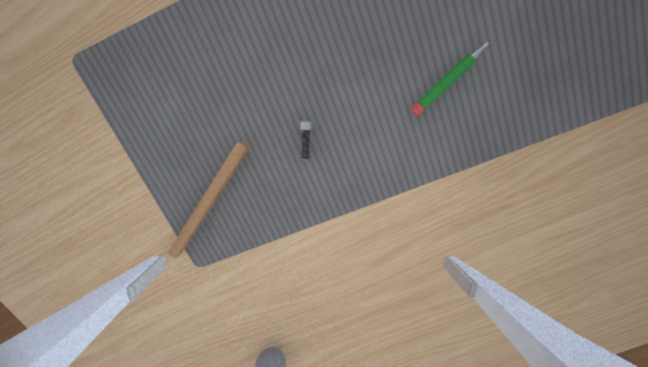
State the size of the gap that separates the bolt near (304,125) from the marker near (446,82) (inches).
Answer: 4.2 inches
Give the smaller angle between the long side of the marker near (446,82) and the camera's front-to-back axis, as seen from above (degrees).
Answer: 42°
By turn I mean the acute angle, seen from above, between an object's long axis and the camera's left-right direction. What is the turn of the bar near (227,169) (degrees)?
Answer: 54°
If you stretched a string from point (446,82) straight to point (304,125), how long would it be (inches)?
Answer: 6.0 inches
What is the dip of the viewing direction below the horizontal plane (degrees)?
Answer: 75°
